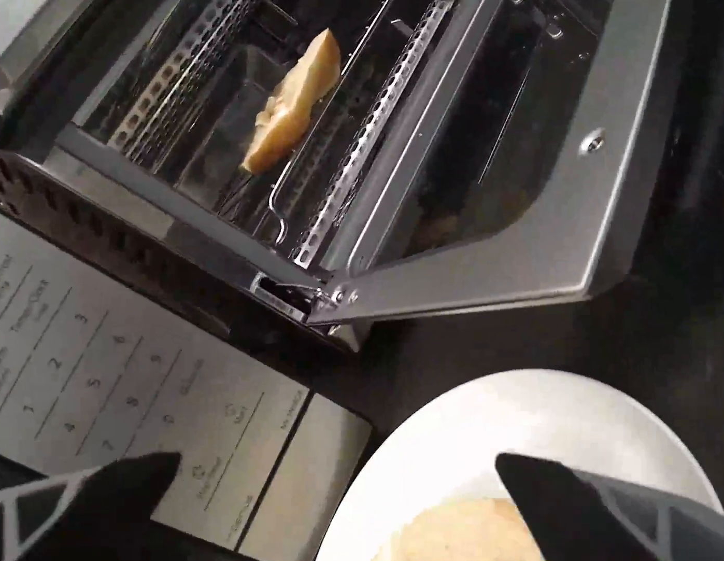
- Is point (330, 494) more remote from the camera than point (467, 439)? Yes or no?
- Yes
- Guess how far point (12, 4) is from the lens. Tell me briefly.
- Along the camera's viewing axis, point (12, 4) is 211 millimeters out.
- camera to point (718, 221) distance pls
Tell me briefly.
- The z-distance from the camera to point (718, 221) is 150 millimeters.
